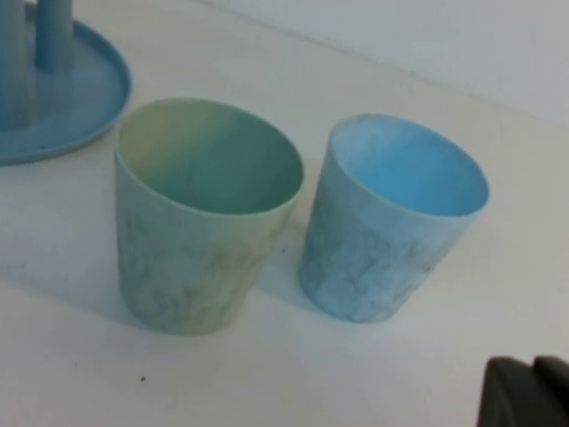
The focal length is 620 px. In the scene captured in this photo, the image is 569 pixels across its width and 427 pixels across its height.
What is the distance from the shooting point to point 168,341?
0.284 meters

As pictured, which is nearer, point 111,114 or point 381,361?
point 381,361

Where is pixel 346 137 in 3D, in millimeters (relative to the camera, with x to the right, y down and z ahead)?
(30, -37, 308)

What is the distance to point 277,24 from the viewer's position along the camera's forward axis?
56.4 cm

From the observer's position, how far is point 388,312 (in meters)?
0.325

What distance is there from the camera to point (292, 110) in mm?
469

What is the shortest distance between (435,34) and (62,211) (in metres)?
0.367

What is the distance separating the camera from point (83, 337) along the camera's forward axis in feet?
0.897

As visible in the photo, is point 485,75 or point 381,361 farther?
point 485,75

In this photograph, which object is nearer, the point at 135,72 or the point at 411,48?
the point at 135,72

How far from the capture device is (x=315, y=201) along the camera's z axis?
0.984ft

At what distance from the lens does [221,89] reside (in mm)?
463

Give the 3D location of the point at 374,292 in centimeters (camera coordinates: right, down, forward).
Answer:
(4.4, 3.9, 30.4)

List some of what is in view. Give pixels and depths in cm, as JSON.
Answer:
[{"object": "pale green cup", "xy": [202, 212], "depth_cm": 22.4}, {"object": "light blue cup", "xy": [394, 217], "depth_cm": 26.2}]

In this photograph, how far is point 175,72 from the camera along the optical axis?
1.518ft

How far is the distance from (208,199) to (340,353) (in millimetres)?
100

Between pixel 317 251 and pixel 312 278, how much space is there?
0.019 meters

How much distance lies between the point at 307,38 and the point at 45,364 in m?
0.398
